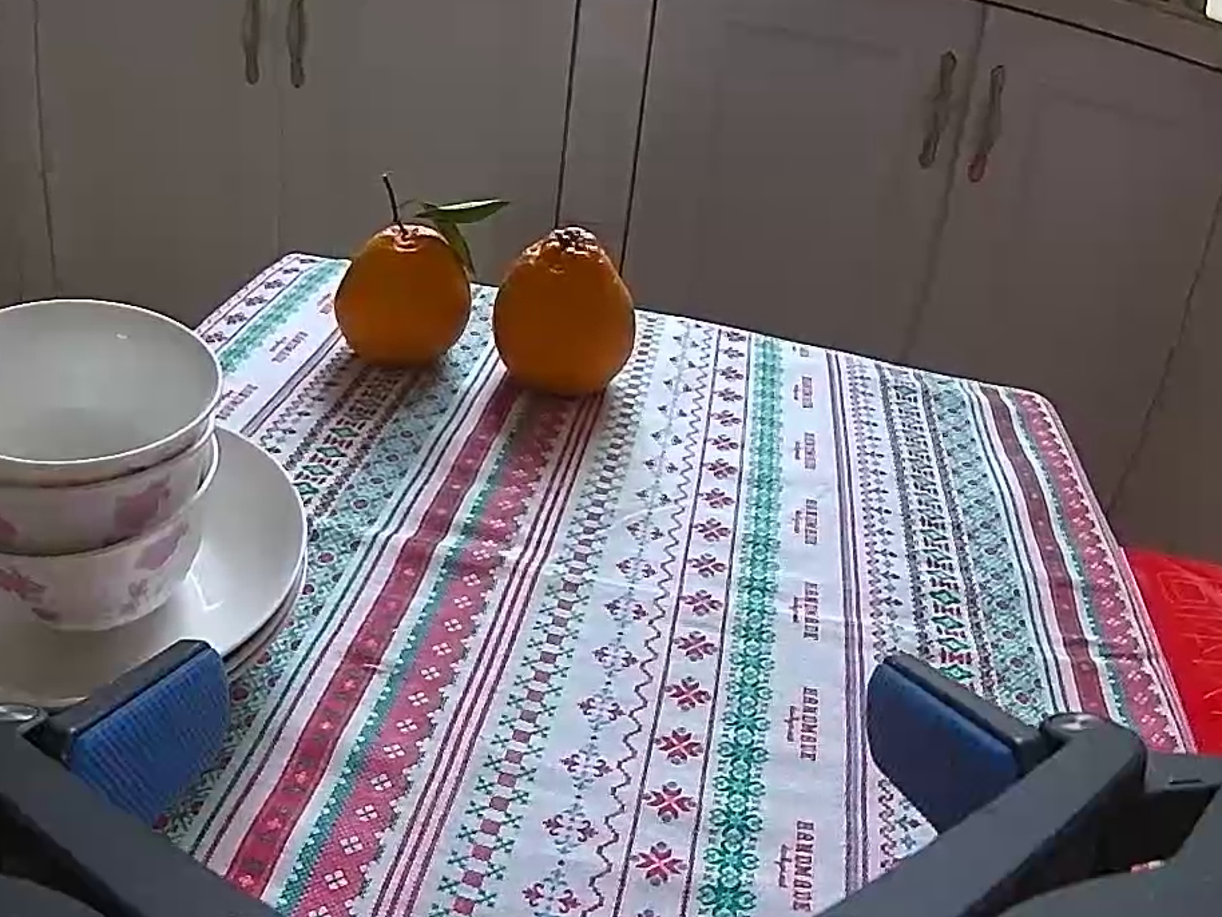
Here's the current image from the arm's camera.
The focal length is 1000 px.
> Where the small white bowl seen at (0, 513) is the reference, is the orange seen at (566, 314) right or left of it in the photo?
right
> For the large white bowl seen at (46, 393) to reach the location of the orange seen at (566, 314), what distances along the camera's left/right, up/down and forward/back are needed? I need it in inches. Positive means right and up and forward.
7.8, 1.9, 7.8
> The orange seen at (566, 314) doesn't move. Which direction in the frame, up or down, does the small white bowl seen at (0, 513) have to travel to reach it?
up
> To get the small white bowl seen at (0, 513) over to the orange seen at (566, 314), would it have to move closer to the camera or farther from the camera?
farther
